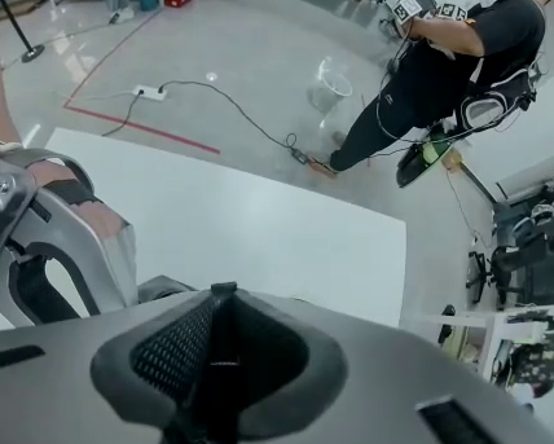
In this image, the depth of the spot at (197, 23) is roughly 126.9 centimetres.
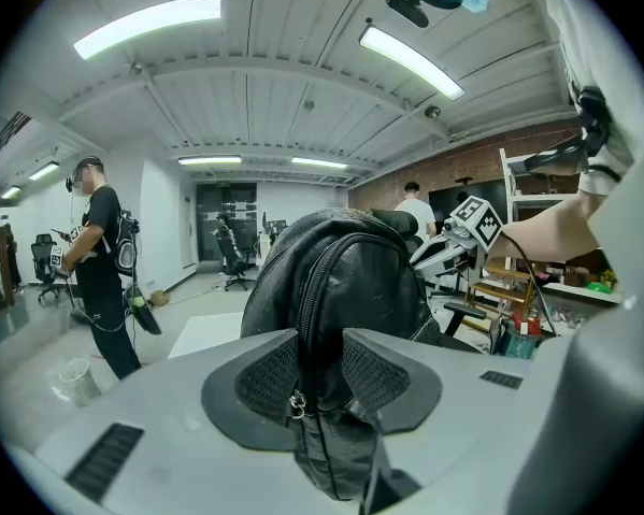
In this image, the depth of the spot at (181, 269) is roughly 310.2 centimetres.
